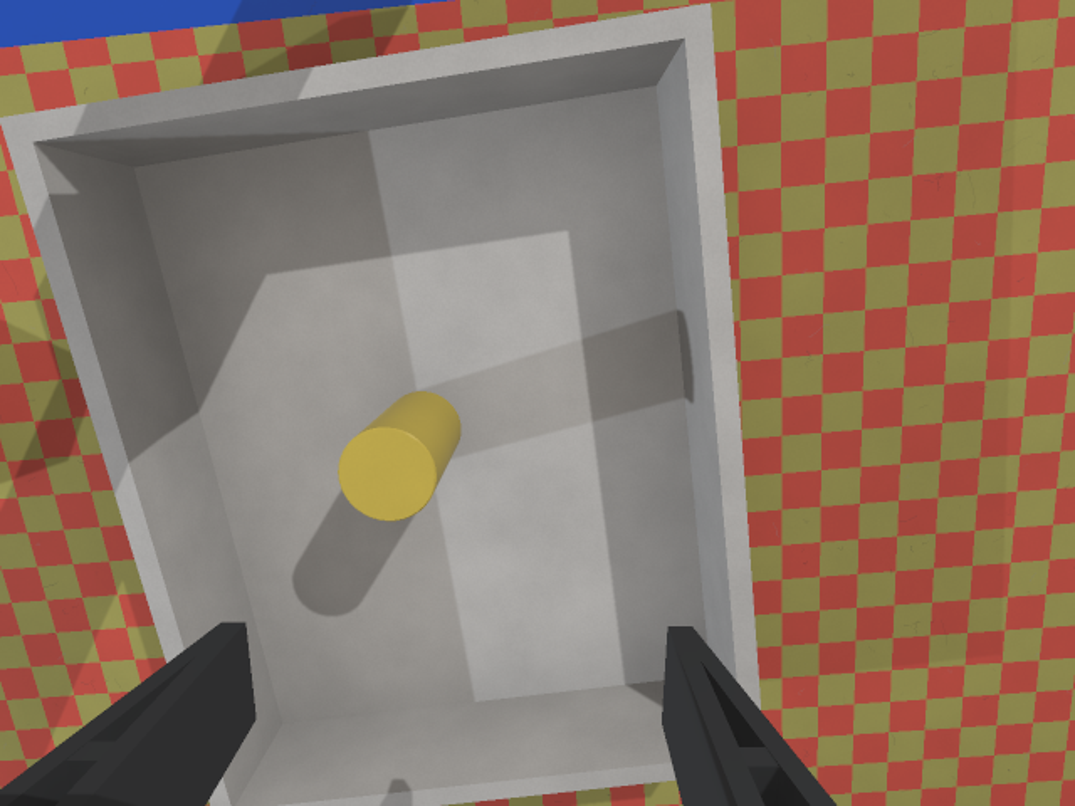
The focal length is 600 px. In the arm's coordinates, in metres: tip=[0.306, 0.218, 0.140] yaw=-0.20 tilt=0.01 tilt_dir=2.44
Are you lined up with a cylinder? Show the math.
Cylinder: pixel (400, 457)
Going straight down, the gripper lands at: (508, 440)
Gap right in the picture ~ -0.028 m
Gap up in the picture ~ 0.011 m, ignoring height (the point only appears below the landing spot because of the viewpoint)
Picture right, in the arm's axes = (cos(yaw), sin(yaw)) = (cos(-0.20), sin(-0.20)) = (0.980, -0.199)
Picture up, in the arm's axes = (-sin(yaw), cos(yaw)) = (0.199, 0.980)
Move = gap right * picture right + gap up * picture up = -0.028 * (0.980, -0.199) + 0.011 * (0.199, 0.980) = (-0.025, 0.016) m
Goal = tip + move = (0.306, 0.218) + (-0.025, 0.016) = (0.281, 0.234) m
Distance to move = sqrt((-0.025)**2 + 0.016**2) = 0.030 m
Lined up (within 0.02 m)? 0.030 >= 0.02, so no
